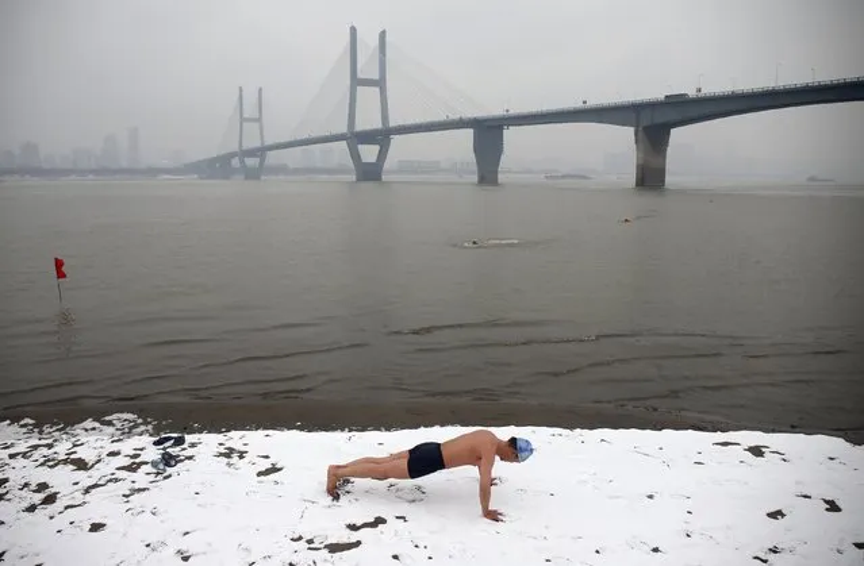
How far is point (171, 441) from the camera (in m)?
5.523
